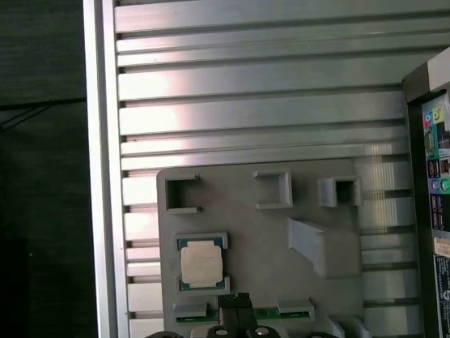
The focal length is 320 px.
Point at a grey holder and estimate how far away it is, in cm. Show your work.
Location: (333, 250)
Endpoints: (318, 275), (328, 230)
Size in pixels = sqrt((328 - 318)^2 + (275 - 230)^2) = 46 px
Physical size: about 3.1 cm
Depth = focal length * physical size / size in pixels = 320 * 3.1 / 46 = 21.6 cm
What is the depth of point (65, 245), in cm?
120.7
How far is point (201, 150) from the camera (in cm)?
36.3
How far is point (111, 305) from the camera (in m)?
0.362
